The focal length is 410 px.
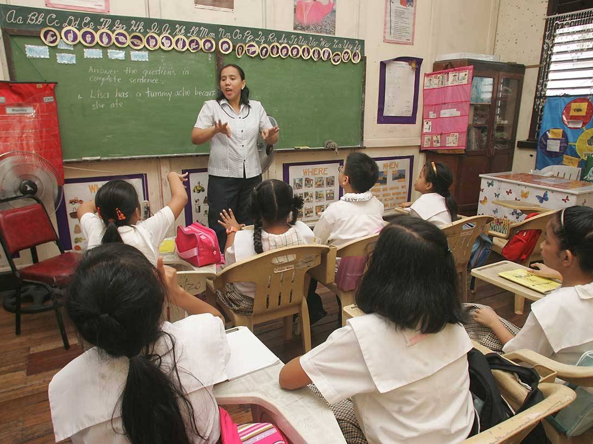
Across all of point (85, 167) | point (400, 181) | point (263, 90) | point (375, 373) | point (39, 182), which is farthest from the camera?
point (400, 181)

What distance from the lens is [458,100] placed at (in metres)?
4.34

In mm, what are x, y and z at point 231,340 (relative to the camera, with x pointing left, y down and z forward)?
(186, 341, 1180)

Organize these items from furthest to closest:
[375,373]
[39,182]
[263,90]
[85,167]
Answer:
[263,90], [85,167], [39,182], [375,373]

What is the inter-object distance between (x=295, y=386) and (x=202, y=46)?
9.98 feet

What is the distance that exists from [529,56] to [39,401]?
5604mm

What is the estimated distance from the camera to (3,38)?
2.68 meters

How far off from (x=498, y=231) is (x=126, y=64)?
140 inches

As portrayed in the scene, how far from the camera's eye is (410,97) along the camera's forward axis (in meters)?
4.63

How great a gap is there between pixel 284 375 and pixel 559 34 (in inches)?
202

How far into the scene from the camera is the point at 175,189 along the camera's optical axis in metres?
2.09

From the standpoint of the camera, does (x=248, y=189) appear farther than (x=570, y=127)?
No

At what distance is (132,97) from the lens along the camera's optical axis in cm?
314

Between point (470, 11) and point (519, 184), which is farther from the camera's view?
point (470, 11)

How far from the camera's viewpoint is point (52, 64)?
283 centimetres

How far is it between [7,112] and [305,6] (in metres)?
2.57

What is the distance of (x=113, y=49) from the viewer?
9.81 feet

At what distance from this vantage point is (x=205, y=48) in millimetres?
3308

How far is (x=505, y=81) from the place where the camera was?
4.74 m

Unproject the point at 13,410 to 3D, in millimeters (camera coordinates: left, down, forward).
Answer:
(1279, 852, 1859)

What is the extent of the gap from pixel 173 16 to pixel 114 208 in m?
2.09

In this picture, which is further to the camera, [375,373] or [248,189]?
[248,189]

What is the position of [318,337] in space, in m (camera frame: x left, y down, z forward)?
(-0.13, 0.69, 2.42)
